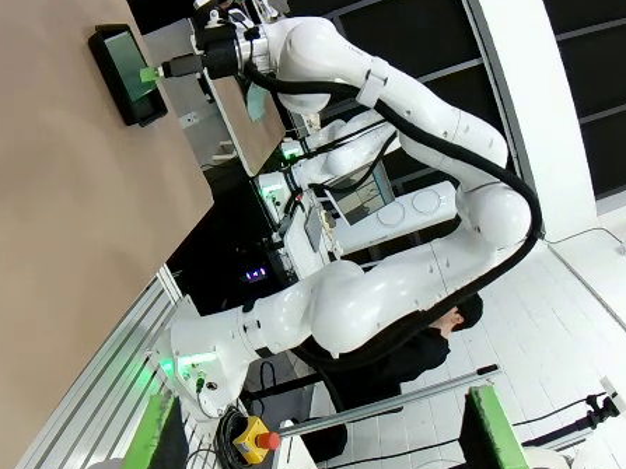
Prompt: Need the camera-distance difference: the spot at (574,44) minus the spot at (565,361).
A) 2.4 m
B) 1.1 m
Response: B) 1.1 m

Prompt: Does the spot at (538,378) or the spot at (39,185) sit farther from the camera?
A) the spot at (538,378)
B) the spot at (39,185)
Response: A) the spot at (538,378)

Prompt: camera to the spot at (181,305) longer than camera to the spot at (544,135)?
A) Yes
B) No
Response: B) No

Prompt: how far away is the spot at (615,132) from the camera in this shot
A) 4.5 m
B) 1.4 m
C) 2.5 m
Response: A) 4.5 m

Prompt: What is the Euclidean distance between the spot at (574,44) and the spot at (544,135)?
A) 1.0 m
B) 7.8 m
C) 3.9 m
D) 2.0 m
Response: A) 1.0 m

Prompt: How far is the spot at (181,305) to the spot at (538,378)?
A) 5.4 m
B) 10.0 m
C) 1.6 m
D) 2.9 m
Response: D) 2.9 m

